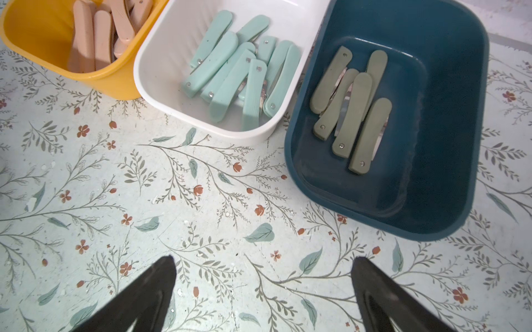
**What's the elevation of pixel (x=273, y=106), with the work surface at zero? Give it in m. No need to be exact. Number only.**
0.02

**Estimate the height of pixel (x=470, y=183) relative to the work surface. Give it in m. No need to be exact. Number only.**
0.07

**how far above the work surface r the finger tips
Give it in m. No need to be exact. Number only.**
0.12

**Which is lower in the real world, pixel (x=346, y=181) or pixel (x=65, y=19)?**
pixel (x=346, y=181)

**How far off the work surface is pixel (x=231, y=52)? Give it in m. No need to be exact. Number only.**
0.02

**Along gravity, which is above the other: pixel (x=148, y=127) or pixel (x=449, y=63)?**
pixel (x=449, y=63)

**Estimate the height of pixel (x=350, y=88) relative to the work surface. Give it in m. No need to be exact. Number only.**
0.02

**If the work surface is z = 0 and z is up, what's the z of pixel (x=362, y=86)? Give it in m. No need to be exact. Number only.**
0.03

